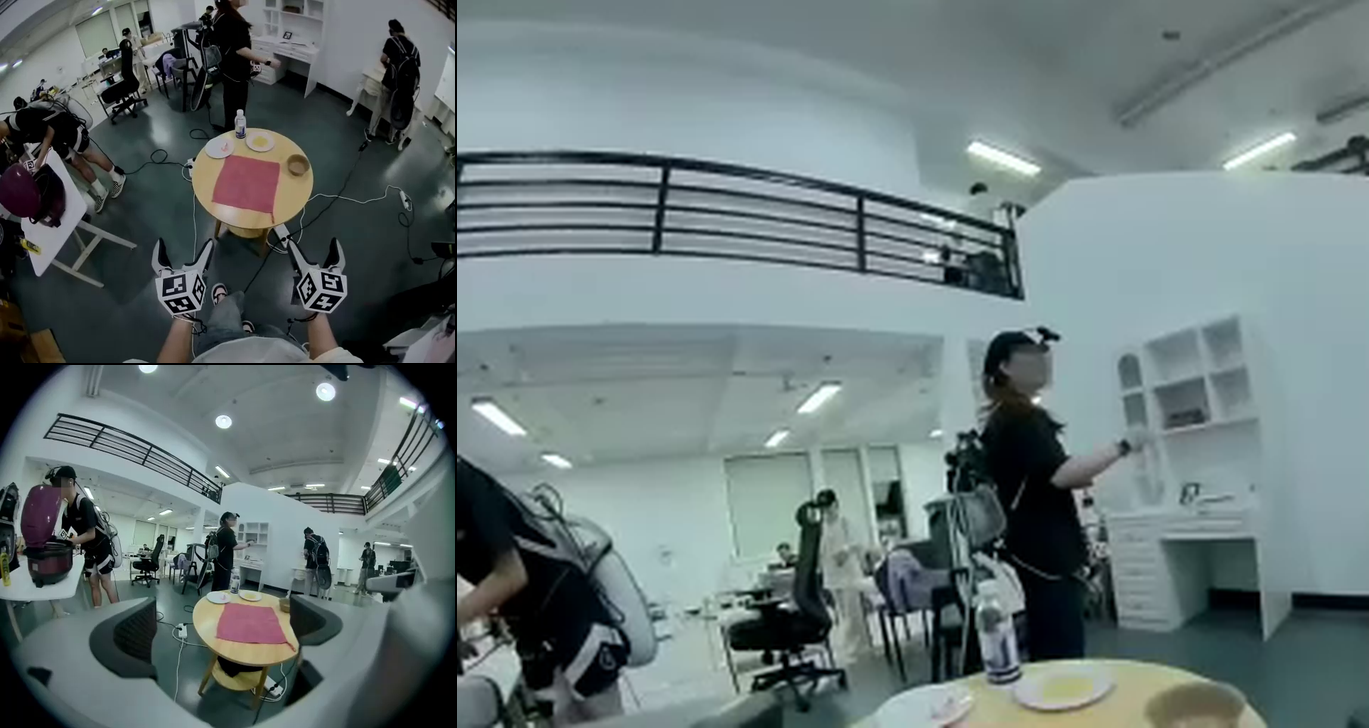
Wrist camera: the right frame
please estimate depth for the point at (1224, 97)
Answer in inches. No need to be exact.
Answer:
188 inches
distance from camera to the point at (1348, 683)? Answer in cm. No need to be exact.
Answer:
102 centimeters
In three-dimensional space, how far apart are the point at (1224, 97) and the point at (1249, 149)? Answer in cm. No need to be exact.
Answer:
73 centimeters
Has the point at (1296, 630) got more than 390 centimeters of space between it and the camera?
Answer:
no
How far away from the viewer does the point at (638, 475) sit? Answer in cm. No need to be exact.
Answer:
530 centimeters
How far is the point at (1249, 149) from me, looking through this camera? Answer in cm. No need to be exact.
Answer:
477 centimeters
